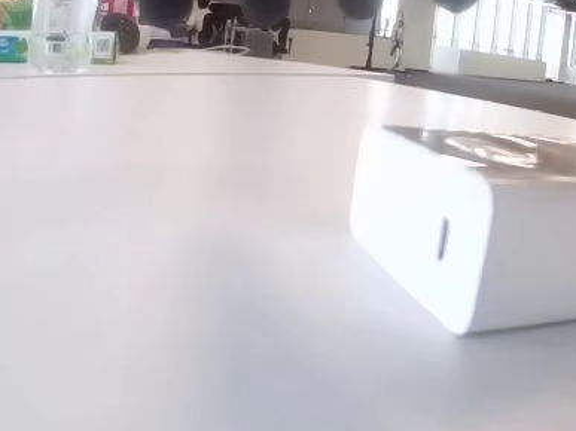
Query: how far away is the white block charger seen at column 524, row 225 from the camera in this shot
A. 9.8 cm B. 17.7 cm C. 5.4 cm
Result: A
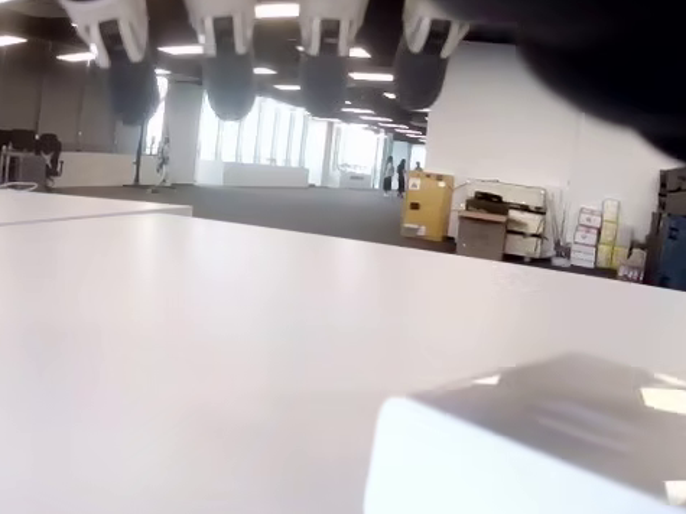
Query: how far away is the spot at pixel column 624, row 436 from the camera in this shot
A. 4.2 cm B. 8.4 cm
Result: B
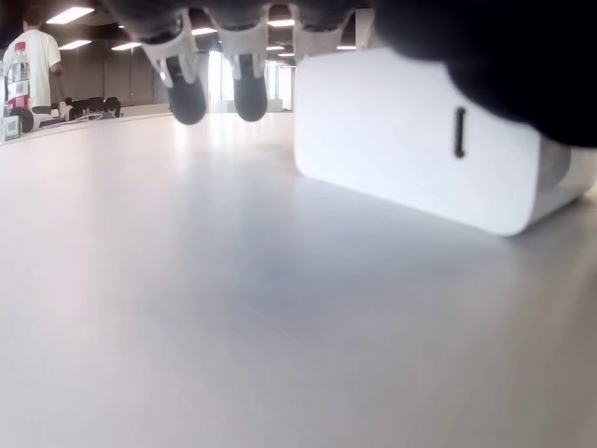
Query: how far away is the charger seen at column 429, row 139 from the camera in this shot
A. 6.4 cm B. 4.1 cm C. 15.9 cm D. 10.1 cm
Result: A
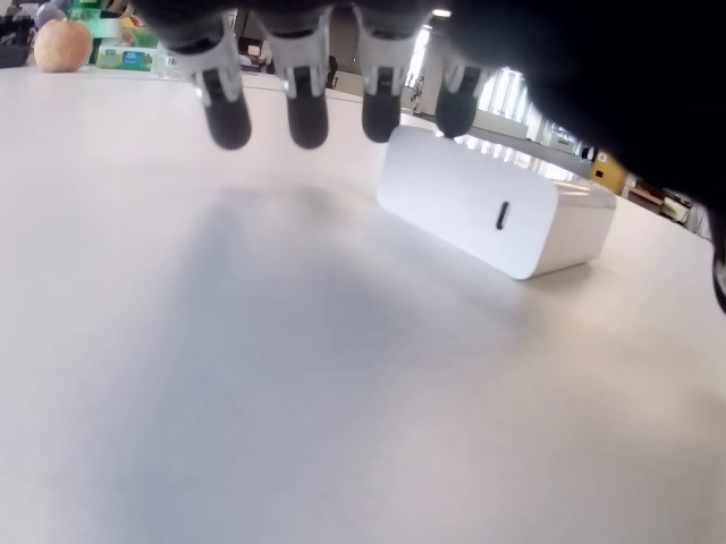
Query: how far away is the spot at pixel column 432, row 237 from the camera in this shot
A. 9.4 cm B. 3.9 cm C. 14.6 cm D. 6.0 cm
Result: C
